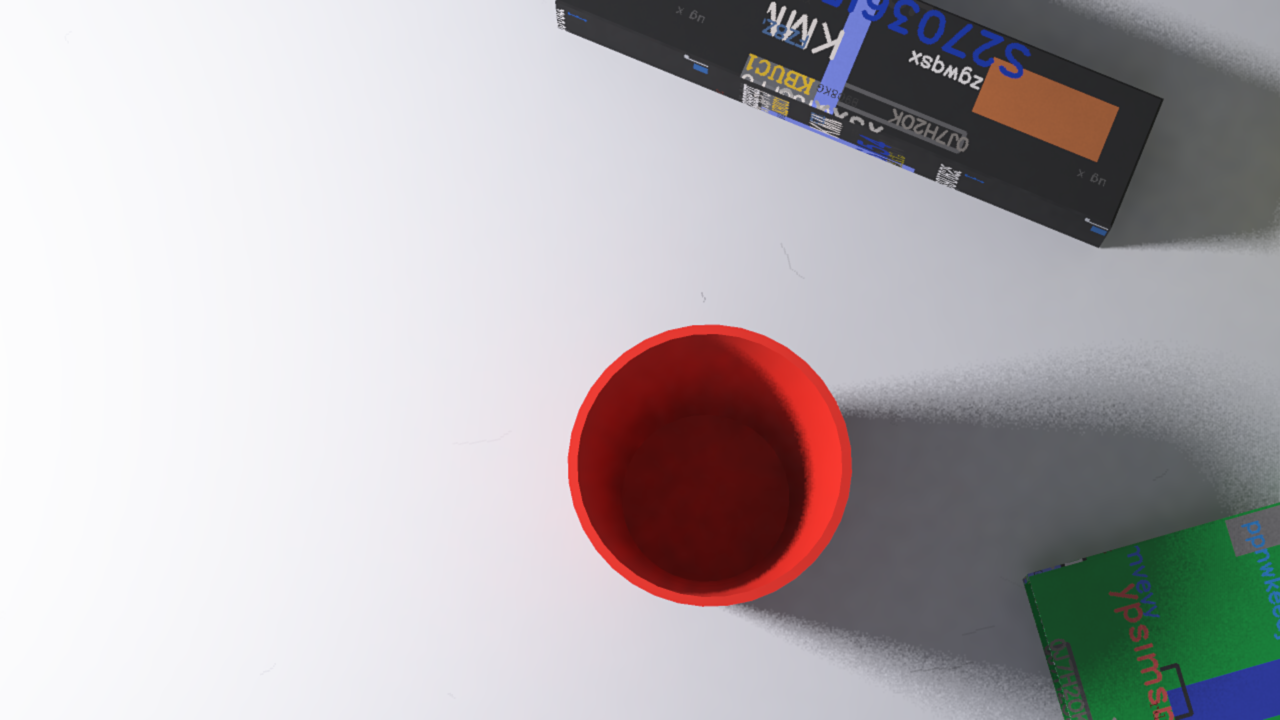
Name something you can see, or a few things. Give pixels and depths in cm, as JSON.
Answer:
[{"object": "cup", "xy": [709, 465], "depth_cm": 141.0}]

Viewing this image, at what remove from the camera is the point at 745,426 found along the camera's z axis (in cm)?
141.1

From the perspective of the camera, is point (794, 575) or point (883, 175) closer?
point (794, 575)

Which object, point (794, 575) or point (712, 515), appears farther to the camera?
point (712, 515)

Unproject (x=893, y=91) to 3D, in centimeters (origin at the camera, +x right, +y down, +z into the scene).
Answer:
(8.2, -8.7, 138.9)

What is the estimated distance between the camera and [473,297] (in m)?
1.42

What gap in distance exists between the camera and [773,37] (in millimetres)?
1392

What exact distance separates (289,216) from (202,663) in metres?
0.15

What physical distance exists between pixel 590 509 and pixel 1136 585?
7.42 inches

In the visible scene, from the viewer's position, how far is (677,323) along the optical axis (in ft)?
4.66

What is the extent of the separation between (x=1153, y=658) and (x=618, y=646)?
0.17m

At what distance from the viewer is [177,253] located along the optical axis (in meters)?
1.42

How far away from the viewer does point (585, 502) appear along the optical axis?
1.32m

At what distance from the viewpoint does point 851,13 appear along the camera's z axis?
1.39 metres

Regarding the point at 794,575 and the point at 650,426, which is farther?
the point at 650,426

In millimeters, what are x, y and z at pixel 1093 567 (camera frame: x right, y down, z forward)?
(147, 67, 1388)

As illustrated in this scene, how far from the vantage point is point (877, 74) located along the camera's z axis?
1.39 metres

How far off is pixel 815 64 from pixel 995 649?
20.1 centimetres
